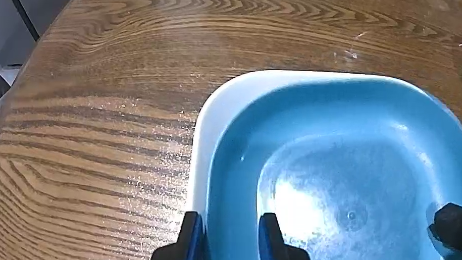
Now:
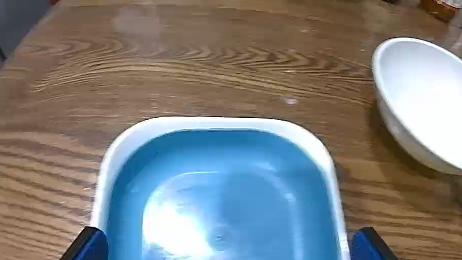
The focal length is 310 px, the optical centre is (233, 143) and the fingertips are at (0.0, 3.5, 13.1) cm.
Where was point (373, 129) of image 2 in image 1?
out of view
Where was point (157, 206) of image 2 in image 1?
[270, 178]
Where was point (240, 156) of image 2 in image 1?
[364, 117]
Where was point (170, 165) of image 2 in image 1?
[283, 128]
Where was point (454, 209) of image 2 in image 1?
out of view
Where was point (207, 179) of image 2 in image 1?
[328, 144]
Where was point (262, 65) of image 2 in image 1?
[348, 24]
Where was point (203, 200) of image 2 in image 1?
[326, 170]
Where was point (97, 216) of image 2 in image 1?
[193, 191]
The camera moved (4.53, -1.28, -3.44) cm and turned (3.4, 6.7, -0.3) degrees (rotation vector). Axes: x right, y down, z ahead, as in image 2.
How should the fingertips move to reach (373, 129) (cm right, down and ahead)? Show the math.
Same point in image 1: out of view, so can't triangulate
Depth ≈ 25.0 cm
Right of the camera ≈ 12.2 cm
Down from the camera ≈ -1.2 cm
From the fingertips = (right, down, depth) - fingertips = (12.2, -1.2, 25.0) - (0.0, 3.5, 13.1) = (12.2, -4.7, 11.9) cm
Between the fingers? no
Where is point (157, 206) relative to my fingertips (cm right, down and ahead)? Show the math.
Same point in image 1: (270, 178)
Lens distortion: small
Corrected for the turn = (270, 178) rotated by (-3.4, -6.7, 0.3) degrees = (233, 197)
Disparity in x = 233 - 157 = 76 px
Pixels from centre = 233 - 233 = 0 px
Depth = (focal length × move right - pixels from centre × move ahead) / disparity = (310 × 4.53 - 0 × (-3.44)) / 76 = (1404.3 - 0) / 76 = 1404.3 / 76 = 18.5 cm
Right of the camera ≈ -4.7 cm
Down from the camera ≈ 3.8 cm
From the fingertips = (right, down, depth) - fingertips = (-4.7, 3.8, 18.5) - (0.0, 3.5, 13.1) = (-4.7, 0.3, 5.4) cm
Between the fingers? no
